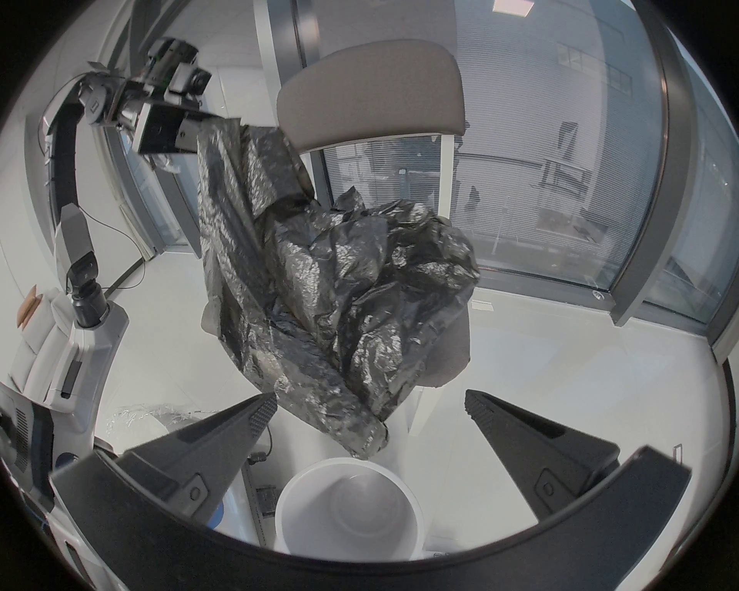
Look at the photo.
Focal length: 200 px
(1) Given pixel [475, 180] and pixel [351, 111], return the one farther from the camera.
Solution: pixel [475, 180]
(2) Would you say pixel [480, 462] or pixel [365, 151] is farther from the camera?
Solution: pixel [365, 151]
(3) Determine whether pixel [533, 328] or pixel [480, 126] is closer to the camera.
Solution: pixel [480, 126]
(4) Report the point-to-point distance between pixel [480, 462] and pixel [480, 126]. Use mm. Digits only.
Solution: 1028
